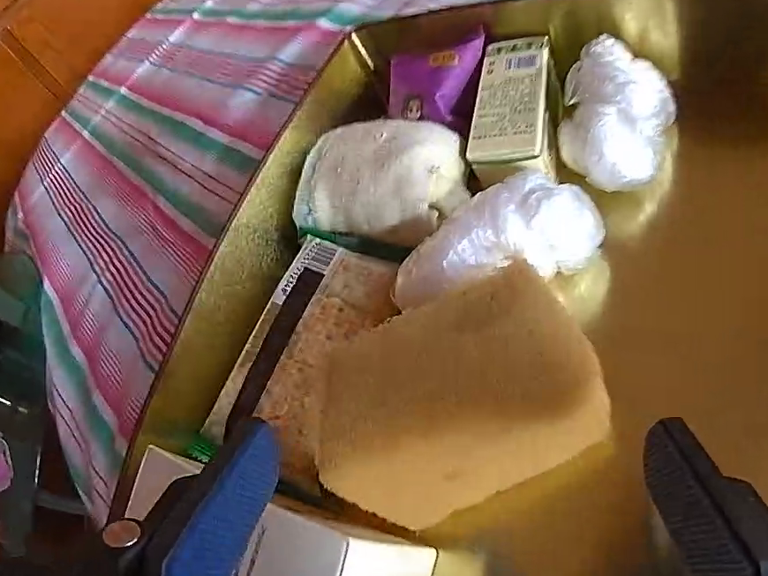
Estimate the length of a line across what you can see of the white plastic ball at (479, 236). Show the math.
Actual span ≈ 6.5 cm
Edge pixels: (413, 251), (597, 212)
Span in the image = √((597 - 413)² + (251 - 212)²) = 188 px
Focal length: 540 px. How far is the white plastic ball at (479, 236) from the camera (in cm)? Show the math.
Distance from the camera = focal length × actual span / span in the image = 540 × 6.5 / 188 = 18.7 cm
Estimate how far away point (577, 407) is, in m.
0.142
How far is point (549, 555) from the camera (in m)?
0.156
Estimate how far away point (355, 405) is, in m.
0.139
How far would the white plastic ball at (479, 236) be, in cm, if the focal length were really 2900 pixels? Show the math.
Distance from the camera = focal length × actual span / span in the image = 2900 × 6.5 / 188 = 100.3 cm
